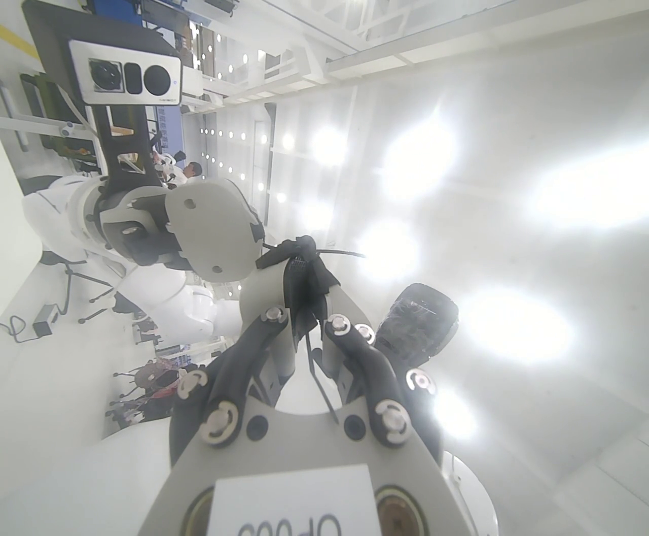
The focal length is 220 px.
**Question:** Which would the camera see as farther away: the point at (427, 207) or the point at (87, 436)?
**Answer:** The point at (427, 207)

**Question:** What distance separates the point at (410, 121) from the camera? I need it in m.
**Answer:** Approx. 3.92 metres

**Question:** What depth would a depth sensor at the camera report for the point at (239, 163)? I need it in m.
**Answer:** Approx. 6.68 metres

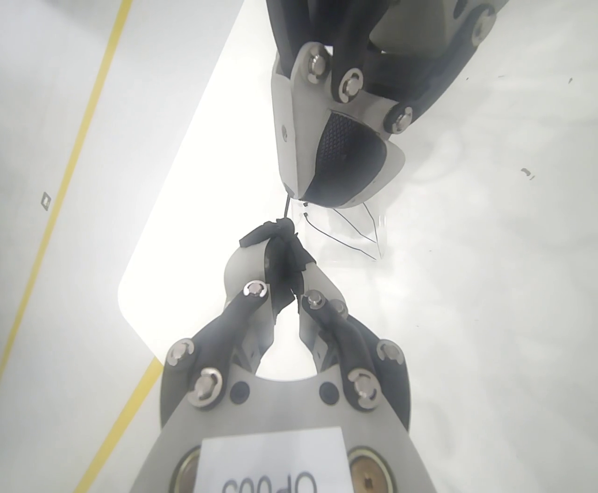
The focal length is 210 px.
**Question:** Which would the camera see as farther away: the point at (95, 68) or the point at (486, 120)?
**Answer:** The point at (95, 68)

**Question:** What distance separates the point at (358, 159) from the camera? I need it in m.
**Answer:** Approx. 0.09 metres

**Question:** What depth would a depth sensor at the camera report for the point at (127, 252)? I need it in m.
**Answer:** Approx. 1.52 metres

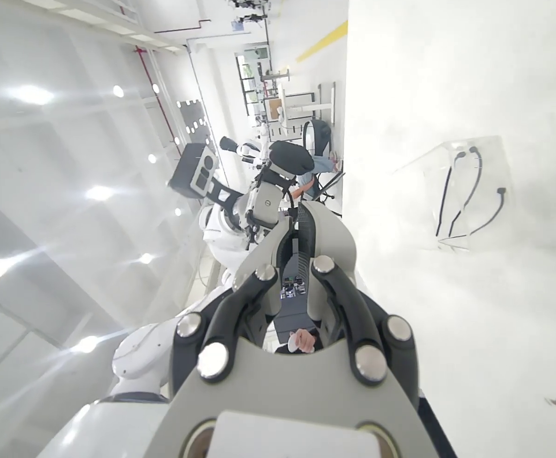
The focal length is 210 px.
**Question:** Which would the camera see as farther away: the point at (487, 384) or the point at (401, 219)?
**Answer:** The point at (401, 219)

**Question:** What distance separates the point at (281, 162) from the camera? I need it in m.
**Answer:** Approx. 0.26 metres

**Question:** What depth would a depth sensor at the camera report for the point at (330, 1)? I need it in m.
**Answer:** Approx. 2.07 metres

